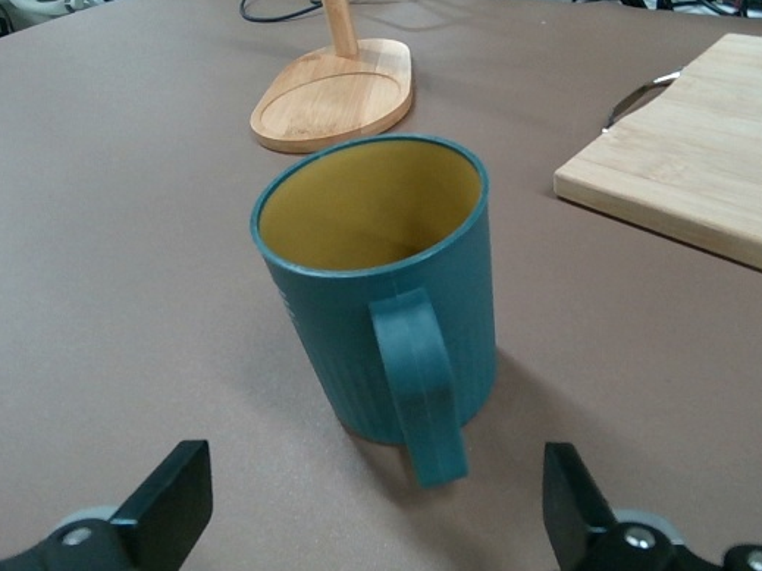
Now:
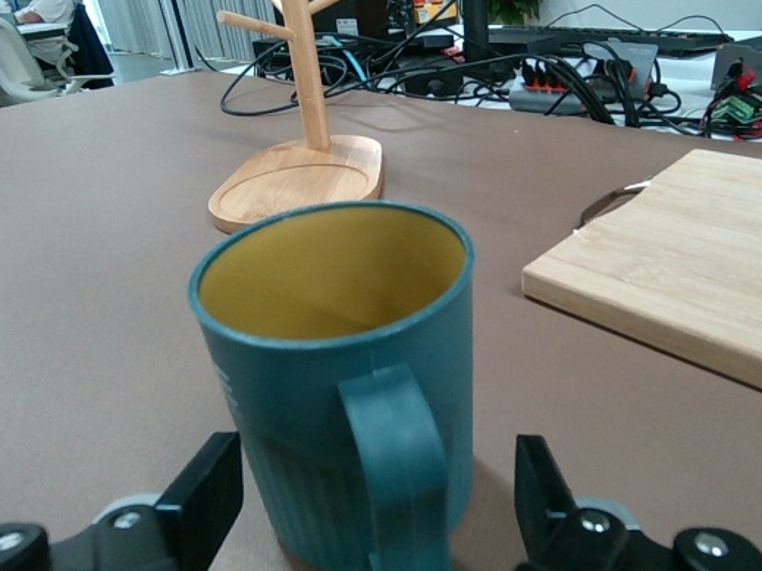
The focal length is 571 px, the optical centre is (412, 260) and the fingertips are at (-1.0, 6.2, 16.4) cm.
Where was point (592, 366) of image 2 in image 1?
[620, 260]
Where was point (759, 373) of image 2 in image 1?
out of view
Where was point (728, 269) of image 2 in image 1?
[751, 162]
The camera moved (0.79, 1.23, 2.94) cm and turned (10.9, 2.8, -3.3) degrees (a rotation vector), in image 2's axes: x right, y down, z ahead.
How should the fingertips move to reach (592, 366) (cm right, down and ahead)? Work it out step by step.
Match in image 1: (620, 260)
Lens distortion: small
Corrected for the turn = (620, 260) rotated by (-10.9, -2.8, 3.3) degrees = (589, 380)
Shift in y = 380 - 366 = 14 px
Pixels from centre = 380 - 260 = 120 px
Depth = (focal length · move down - pixels from centre · move ahead) / shift = (571 · 1.23 - 120 · 2.94) / 14 = (702.33 - 352.8) / 14 = 349.53 / 14 = 25.0 cm
Right of the camera = (x - centre x) · depth / focal length = (592 - 412) · 25.0 / 571 = 7.9 cm
Down from the camera = (y - centre y) · depth / focal length = (366 - 260) · 25.0 / 571 = 4.6 cm
Offset = (right, down, depth) - fingertips = (7.9, 4.6, 25.0) - (-1.0, 6.2, 16.4) = (8.9, -1.6, 8.6) cm
Between the fingers? no
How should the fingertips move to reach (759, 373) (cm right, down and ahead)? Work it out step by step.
Match in image 1: out of view, so can't triangulate
Depth ≈ 23.5 cm
Right of the camera = (x - centre x) · depth / focal length = (759 - 412) · 23.5 / 571 = 14.3 cm
Down from the camera = (y - centre y) · depth / focal length = (373 - 260) · 23.5 / 571 = 4.7 cm
Offset = (right, down, depth) - fingertips = (14.3, 4.7, 23.5) - (-1.0, 6.2, 16.4) = (15.3, -1.5, 7.1) cm
Between the fingers? no
